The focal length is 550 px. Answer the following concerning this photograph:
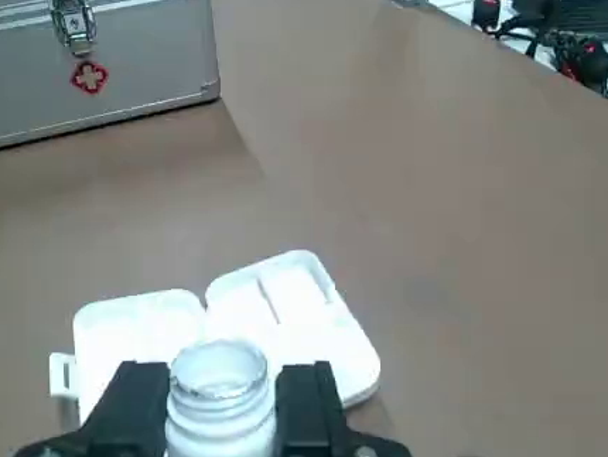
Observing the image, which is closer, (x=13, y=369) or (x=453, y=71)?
(x=13, y=369)

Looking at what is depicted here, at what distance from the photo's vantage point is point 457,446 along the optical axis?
0.281 m

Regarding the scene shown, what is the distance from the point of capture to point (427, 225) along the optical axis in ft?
1.341

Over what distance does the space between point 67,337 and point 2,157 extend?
24.3 centimetres

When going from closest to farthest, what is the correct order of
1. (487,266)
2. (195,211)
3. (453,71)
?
1. (487,266)
2. (195,211)
3. (453,71)

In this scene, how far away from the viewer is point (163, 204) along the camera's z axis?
0.431 metres

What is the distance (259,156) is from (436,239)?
0.173m

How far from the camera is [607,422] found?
0.957 ft

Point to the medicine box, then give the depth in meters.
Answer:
(270, 302), 0.333 meters

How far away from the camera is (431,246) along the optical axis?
392 mm

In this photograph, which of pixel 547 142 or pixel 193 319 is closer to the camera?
pixel 193 319

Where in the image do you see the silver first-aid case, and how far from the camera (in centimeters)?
(57,20), 43.8 centimeters

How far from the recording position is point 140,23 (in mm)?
472

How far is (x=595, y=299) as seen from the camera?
1.164ft

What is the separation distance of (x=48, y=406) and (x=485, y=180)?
35.5cm

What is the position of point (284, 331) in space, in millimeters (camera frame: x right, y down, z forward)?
(-11, 58, 312)

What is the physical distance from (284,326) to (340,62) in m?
0.396

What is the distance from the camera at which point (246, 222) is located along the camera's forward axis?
16.28 inches

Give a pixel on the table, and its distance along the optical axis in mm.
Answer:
[439,197], 434 mm

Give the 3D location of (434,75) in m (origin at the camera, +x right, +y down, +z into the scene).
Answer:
(0.138, -0.163, 0.591)
